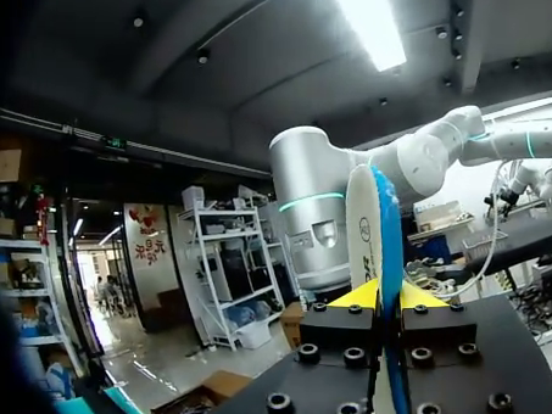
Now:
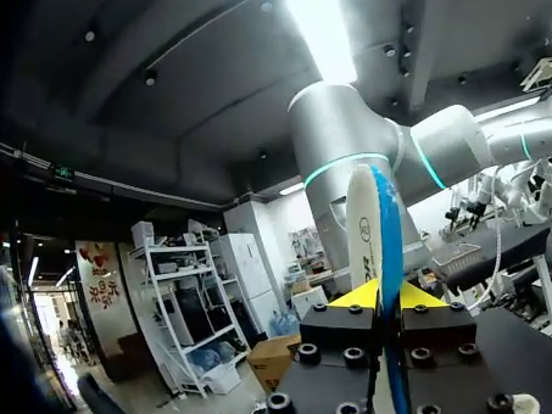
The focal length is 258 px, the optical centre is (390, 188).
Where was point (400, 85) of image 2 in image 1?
[453, 67]
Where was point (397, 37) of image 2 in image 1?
[448, 20]
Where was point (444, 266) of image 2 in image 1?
[471, 249]
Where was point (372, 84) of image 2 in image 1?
[424, 65]
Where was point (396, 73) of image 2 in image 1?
[449, 55]
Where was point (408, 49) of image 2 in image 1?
[460, 32]
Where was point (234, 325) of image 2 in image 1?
[273, 286]
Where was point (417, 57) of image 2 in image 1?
[468, 41]
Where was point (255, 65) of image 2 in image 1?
[307, 44]
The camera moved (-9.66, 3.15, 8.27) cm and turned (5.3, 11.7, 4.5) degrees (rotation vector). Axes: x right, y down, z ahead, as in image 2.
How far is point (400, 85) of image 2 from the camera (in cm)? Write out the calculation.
Match in image 1: (453, 67)
Lens distortion: too large to triangulate
Depth by eye ≈ 427.5 cm
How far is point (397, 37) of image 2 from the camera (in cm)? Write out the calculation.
Match in image 1: (448, 20)
Lens distortion: too large to triangulate
Depth by eye ≈ 303.3 cm
